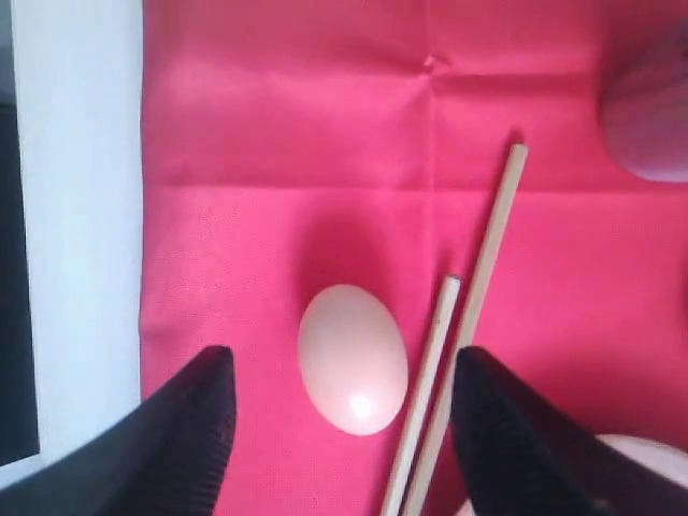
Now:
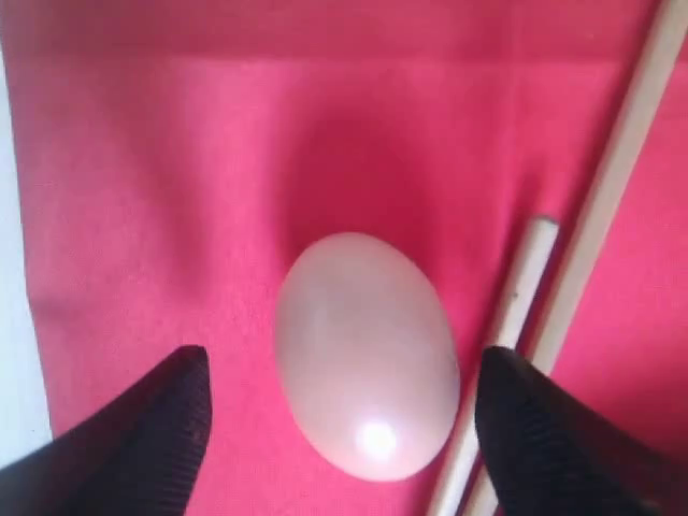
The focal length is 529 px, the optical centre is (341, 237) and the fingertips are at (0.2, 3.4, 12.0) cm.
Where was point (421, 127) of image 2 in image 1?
[381, 225]
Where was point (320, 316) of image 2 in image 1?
[327, 334]
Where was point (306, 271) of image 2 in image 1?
[318, 307]
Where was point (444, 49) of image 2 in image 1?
[392, 183]
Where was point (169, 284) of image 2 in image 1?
[232, 317]
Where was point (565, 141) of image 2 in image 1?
[461, 233]
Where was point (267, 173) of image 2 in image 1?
[292, 250]
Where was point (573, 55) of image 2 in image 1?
[462, 187]
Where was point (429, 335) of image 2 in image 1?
[391, 346]
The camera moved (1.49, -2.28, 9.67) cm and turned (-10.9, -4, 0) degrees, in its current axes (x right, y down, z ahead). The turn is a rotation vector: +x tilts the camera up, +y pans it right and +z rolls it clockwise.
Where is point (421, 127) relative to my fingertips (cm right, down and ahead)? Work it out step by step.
Match in image 1: (381, 225)
Lens distortion: small
With the camera's turn undone = (381, 225) rotated by (10.9, 4, 0) degrees = (420, 122)
Disparity in y = 122 − 127 = -5 px, too small to triangulate
Depth by eye ≈ 13.4 cm
Right of the camera = (x − centre x) × depth ÷ focal length = (421 − 341) × 13.4 ÷ 529 = 2.0 cm
Down from the camera = (y − centre y) × depth ÷ focal length = (127 − 237) × 13.4 ÷ 529 = -2.8 cm
Offset = (right, down, depth) − fingertips = (2.0, -2.8, 13.4) − (0.2, 3.4, 12.0) = (1.8, -6.2, 1.4) cm
Would the fingertips close on that exact spot? no
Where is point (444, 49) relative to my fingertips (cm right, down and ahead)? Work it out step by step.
Match in image 1: (392, 183)
Lens distortion: small
With the camera's turn undone = (392, 183) rotated by (10.9, 4, 0) degrees = (432, 77)
Disparity in y = 77 − 49 = 28 px
Pixels from centre = 77 − 237 = -160 px
Depth = (focal length × move down − pixels from centre × move ahead) ÷ disparity = (529 × (-2.28) − (-160) × 9.67) ÷ 28 = (-1206.12 − (-1547.2)) ÷ 28 = 341.08 ÷ 28 = 12.2 cm
Right of the camera = (x − centre x) × depth ÷ focal length = (444 − 341) × 12.2 ÷ 529 = 2.4 cm
Down from the camera = (y − centre y) × depth ÷ focal length = (49 − 237) × 12.2 ÷ 529 = -4.3 cm
Offset = (right, down, depth) − fingertips = (2.4, -4.3, 12.2) − (0.2, 3.4, 12.0) = (2.2, -7.7, 0.2) cm
Would the fingertips close on that exact spot? no
